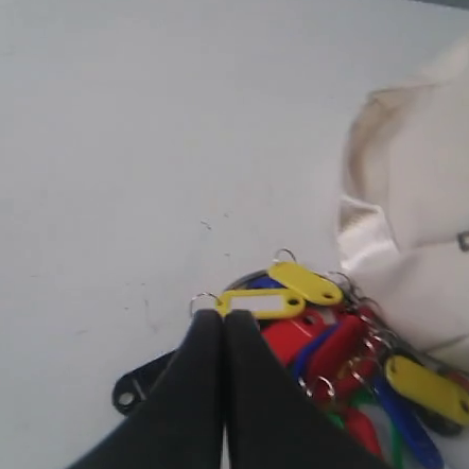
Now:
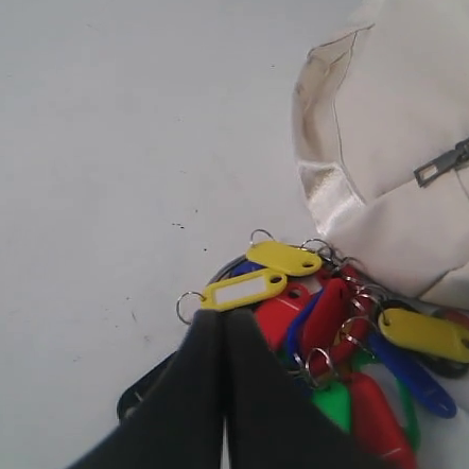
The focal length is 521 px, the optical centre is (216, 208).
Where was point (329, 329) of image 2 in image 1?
[337, 362]
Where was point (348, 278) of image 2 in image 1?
[364, 318]
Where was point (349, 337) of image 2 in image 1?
[355, 375]
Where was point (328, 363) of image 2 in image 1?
[330, 394]
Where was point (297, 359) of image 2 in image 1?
[301, 383]
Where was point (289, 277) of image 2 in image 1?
[307, 303]
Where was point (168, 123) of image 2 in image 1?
[217, 124]
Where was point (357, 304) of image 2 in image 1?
[368, 344]
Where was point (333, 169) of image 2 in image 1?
[375, 211]
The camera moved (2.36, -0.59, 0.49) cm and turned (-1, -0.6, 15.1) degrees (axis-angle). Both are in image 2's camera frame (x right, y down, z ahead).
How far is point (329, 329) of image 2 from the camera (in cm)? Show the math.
Match in image 1: (337, 362)
Lens distortion: small
Corrected for the turn = (337, 362) rotated by (1, 0.6, -15.1) degrees = (377, 315)
Disparity in x = 377 − 329 = 48 px
Pixels from centre = 377 − 216 = 161 px
Depth = (focal length × move right − pixels from centre × move ahead) / disparity = (521 × 2.36 − 161 × 0.49) / 48 = (1229.56 − 78.89) / 48 = 1150.67 / 48 = 24.0 cm
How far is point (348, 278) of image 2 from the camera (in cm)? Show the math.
Match in image 1: (364, 318)
Lens distortion: small
Corrected for the turn = (364, 318) rotated by (1, 0.6, -15.1) degrees = (392, 266)
Disparity in x = 392 − 348 = 44 px
Pixels from centre = 392 − 216 = 176 px
Depth = (focal length × move right − pixels from centre × move ahead) / disparity = (521 × 2.36 − 176 × 0.49) / 44 = (1229.56 − 86.24) / 44 = 1143.32 / 44 = 26.0 cm
